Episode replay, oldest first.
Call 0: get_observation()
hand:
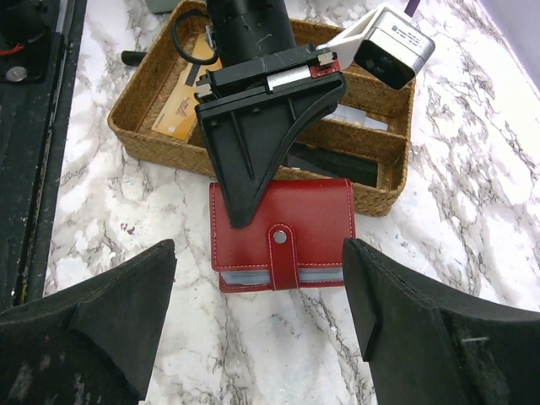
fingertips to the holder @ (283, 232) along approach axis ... 5cm.
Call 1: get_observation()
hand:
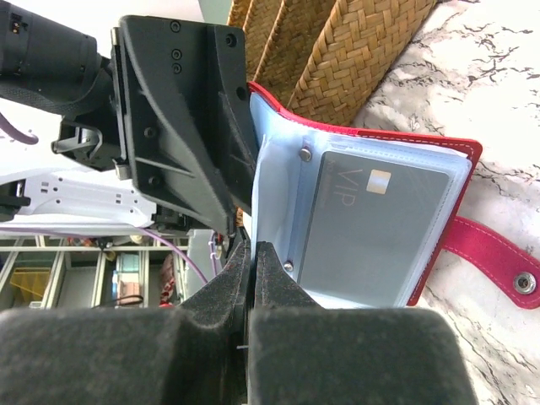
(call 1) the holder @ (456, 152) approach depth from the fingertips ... 2cm.
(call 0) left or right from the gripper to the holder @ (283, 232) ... Right.
